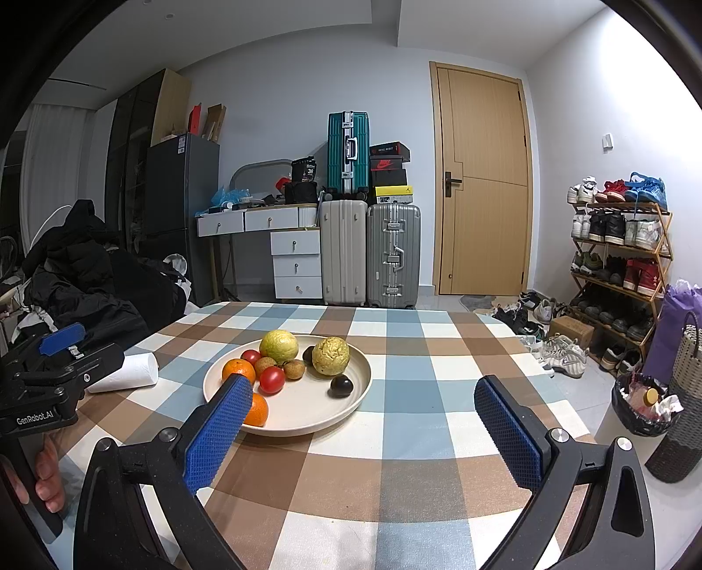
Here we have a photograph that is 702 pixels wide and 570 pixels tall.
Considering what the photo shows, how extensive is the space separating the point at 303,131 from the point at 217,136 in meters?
0.851

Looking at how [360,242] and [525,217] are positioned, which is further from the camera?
[525,217]

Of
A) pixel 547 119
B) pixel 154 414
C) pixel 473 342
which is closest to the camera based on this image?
pixel 154 414

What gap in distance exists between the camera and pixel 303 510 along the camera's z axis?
5.90 inches

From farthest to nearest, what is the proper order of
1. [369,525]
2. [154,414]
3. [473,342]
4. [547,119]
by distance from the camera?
[547,119]
[473,342]
[154,414]
[369,525]

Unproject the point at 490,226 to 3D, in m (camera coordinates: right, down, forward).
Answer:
(1.114, -0.676, 2.125)

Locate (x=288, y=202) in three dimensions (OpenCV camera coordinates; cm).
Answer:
(-52.7, -70.9, 174.2)

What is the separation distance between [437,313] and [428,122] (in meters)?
2.070

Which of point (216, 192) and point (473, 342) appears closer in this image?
point (473, 342)

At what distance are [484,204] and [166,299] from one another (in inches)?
91.65

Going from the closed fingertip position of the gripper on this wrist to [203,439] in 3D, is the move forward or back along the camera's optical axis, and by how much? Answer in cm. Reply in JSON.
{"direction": "back", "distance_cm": 6.4}

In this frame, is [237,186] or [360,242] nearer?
[360,242]

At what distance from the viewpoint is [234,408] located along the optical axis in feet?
0.297

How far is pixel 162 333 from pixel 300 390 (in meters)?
0.364

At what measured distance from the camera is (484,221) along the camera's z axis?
83.21 inches

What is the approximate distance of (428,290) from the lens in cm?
231.1

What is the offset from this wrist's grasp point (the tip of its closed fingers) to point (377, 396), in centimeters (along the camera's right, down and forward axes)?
(1.4, 6.8, 16.4)

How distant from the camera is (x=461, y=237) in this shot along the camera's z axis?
7.112 feet

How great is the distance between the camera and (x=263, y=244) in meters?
2.155

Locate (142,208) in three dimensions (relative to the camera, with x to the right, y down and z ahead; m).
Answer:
(-1.997, -0.862, 1.696)

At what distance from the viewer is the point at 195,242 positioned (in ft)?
5.878

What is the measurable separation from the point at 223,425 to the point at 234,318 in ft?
1.622

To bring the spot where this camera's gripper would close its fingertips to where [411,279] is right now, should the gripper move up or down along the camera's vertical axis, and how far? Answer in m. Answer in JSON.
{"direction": "up", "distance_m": 0.199}

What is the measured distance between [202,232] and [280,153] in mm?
943

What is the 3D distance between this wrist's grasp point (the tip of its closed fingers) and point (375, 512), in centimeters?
11.7

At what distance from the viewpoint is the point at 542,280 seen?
6.728 feet

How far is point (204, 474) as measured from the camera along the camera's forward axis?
60mm
